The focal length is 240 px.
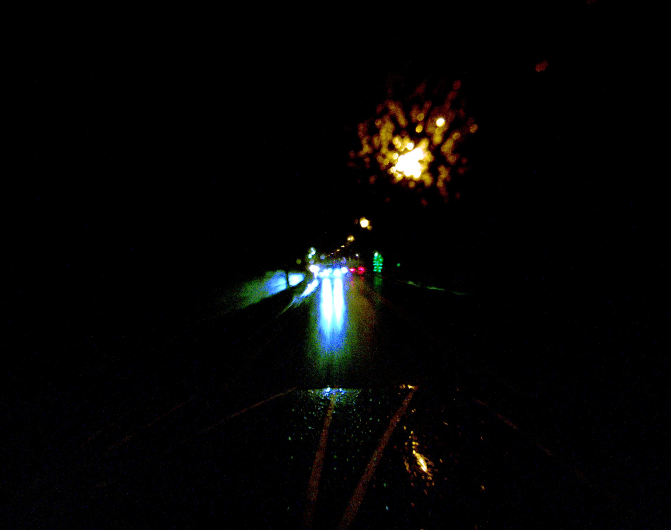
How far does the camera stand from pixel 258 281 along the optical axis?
9.59m

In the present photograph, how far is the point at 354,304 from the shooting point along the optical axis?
387 inches

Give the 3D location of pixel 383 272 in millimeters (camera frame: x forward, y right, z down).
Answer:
(33183, 6511, 666)

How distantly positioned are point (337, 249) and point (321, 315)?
4296cm

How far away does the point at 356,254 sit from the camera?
56.2 meters

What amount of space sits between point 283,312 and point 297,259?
503 inches

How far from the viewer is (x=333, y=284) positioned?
98.0 feet

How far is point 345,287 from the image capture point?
57.3ft

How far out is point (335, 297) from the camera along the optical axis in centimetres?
1218

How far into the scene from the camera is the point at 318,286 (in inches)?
747

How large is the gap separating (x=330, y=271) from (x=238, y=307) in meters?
22.8

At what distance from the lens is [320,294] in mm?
13916

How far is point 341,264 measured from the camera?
57557mm

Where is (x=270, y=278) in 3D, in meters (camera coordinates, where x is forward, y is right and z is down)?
(11.55, -3.22, 0.55)

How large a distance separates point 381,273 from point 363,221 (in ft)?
51.3

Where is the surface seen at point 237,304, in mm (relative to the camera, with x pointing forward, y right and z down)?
(7444, -3136, 1158)
